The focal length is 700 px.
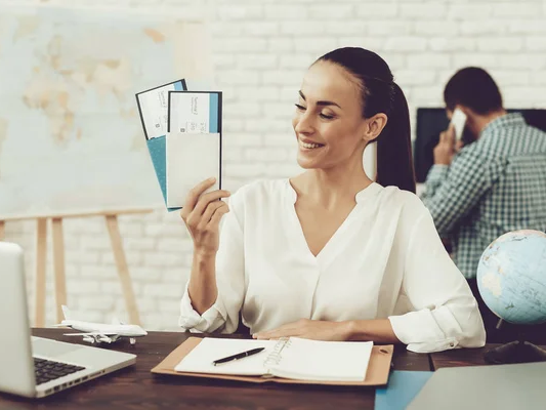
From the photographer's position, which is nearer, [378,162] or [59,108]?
[378,162]

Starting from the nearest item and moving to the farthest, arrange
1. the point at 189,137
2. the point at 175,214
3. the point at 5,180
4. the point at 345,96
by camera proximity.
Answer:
the point at 189,137, the point at 345,96, the point at 5,180, the point at 175,214

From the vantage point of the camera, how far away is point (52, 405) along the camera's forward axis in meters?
1.00

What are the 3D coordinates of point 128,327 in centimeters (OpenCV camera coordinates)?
(-27, 23, 133)

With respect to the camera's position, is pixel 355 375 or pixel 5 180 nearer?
pixel 355 375

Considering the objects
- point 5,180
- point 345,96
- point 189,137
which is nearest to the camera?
point 189,137

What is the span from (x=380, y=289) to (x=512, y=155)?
1.19 m

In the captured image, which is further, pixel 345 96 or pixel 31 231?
pixel 31 231

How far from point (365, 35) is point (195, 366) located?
8.18 feet

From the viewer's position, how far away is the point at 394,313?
1.60 meters

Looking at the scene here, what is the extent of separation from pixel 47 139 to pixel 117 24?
0.50m

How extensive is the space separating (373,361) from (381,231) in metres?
0.44

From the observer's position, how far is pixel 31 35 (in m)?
2.48

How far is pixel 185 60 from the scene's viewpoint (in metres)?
2.68

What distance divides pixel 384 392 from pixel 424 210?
0.60 meters

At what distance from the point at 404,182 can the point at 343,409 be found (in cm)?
83

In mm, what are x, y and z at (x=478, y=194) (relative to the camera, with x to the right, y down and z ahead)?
(736, -38, 2505)

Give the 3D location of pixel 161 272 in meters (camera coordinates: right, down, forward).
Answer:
(-0.57, 0.34, 3.57)

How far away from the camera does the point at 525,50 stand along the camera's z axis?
10.5ft

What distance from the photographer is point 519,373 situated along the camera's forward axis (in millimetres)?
1099

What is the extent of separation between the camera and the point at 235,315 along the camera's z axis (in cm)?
155

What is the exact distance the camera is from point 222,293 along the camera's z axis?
152 cm

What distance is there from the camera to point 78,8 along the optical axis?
255 cm
